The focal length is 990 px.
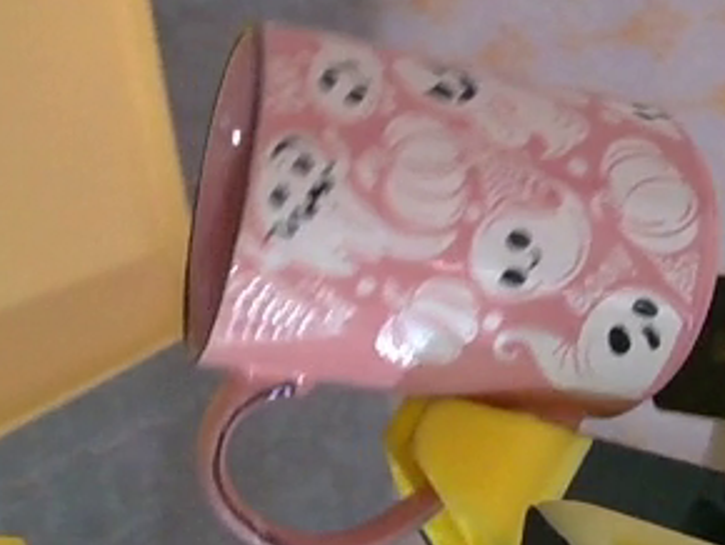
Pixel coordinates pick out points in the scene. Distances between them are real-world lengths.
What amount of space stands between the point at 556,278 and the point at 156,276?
0.289 m

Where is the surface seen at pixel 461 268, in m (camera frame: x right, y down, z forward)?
(0.021, -0.001, 0.221)

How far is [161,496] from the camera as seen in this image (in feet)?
1.546

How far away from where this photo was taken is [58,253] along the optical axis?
0.408m

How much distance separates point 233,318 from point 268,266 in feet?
0.050

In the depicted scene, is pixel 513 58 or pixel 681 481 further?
pixel 513 58

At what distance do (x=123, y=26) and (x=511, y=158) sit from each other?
299 mm

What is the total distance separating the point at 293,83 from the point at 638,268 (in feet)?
0.292

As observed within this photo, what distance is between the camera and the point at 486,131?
228 millimetres

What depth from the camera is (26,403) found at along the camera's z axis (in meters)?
0.381

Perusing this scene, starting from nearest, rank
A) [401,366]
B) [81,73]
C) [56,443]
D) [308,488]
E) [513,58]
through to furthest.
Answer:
1. [401,366]
2. [56,443]
3. [81,73]
4. [308,488]
5. [513,58]

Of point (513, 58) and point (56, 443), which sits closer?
point (56, 443)

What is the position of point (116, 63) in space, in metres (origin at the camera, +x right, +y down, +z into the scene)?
(-0.119, -0.101, 0.459)

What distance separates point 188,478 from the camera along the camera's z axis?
0.495 meters

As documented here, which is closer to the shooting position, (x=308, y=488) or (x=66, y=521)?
(x=66, y=521)

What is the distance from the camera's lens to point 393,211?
8.50 inches

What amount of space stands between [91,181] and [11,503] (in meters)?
0.144

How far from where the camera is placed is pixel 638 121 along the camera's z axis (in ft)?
0.822

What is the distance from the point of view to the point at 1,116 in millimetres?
380

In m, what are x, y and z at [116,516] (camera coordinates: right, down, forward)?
(-0.109, 0.107, 0.435)

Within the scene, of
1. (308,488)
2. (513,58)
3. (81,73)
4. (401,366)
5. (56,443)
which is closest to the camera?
(401,366)

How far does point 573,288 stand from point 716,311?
8.5 centimetres

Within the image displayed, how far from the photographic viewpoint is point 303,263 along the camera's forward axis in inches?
8.39
